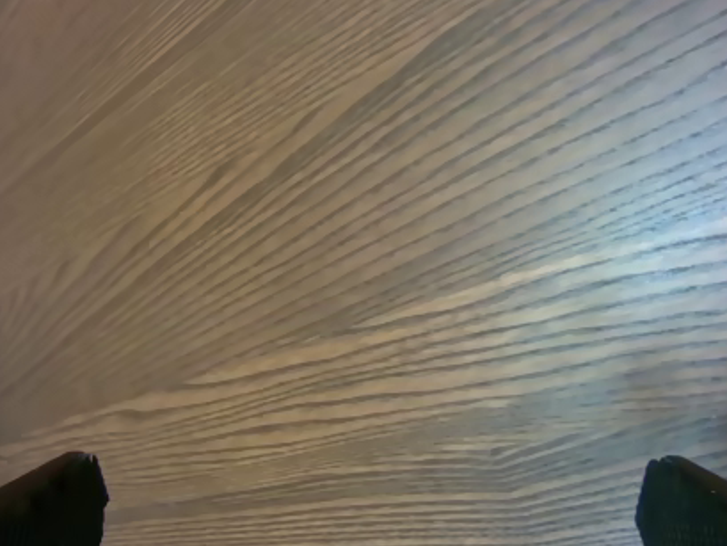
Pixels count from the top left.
- Where along the depth axis is pixel 303,159, counting from the camera?
- Somewhere near 32.2 cm.
- Please estimate how far pixel 303,159 lies from pixel 502,411.
- Around 17.1 cm.
- What is the depth value of pixel 230,401?
- I'd estimate 35.2 cm.
- Of pixel 368,139 and pixel 230,285, which lies nearer to the camera?
- Pixel 368,139 is the nearer one.
- Measured from the camera, is pixel 502,411 farther than pixel 347,184?
- nope
- What's the distance to pixel 335,237 from the camera position?
- It's 30.9 cm away.
